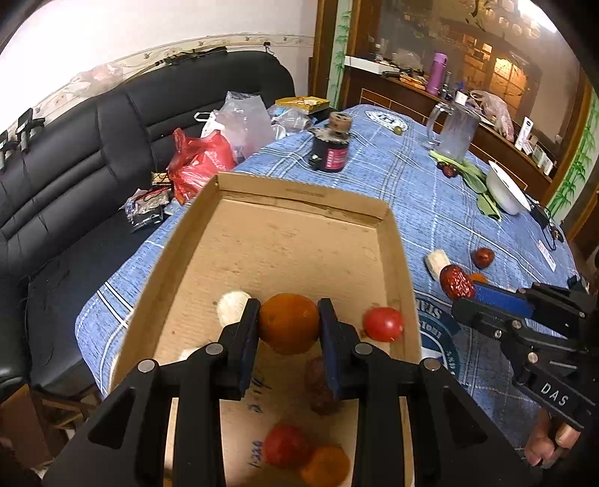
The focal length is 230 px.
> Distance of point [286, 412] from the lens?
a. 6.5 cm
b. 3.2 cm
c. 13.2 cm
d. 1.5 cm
c
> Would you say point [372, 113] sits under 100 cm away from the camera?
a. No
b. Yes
b
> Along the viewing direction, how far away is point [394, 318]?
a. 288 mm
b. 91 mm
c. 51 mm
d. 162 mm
d
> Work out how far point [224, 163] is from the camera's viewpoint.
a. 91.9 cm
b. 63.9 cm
b
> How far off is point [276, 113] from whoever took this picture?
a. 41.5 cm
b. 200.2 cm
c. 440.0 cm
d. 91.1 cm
d
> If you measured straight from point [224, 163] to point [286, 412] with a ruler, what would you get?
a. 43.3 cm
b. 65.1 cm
b
